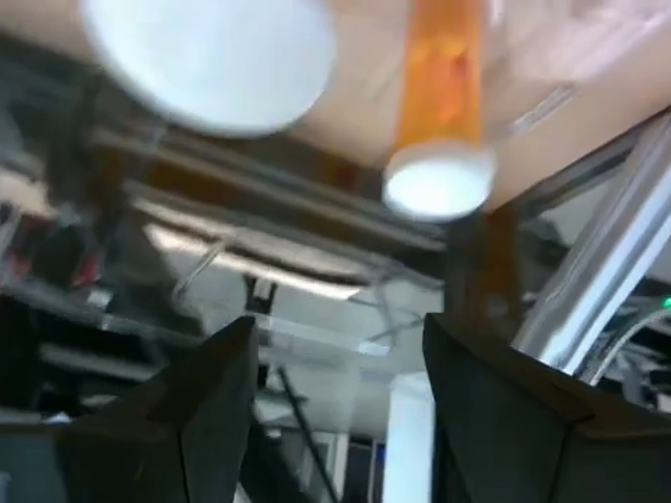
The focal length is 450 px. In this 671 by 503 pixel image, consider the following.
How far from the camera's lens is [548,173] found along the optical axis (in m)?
0.215

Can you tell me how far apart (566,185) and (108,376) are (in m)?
0.545

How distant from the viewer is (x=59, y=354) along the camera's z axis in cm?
51.7

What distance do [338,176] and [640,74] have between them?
0.123 meters

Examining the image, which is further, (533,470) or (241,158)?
(241,158)

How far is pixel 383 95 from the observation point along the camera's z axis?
17.9cm

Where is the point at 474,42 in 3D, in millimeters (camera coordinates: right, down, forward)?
(40, -61, 136)

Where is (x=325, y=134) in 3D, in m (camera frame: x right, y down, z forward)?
(-0.005, -0.052, 0.202)

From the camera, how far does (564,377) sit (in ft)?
0.240

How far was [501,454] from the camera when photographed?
0.074m

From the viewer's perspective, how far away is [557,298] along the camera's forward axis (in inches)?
7.92

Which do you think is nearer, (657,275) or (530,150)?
(530,150)

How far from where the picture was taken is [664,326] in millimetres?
327

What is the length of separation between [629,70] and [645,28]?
17 millimetres

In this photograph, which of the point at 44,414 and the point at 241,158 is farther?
the point at 44,414

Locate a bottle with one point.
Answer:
(443, 97)

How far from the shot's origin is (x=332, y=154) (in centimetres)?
21.3
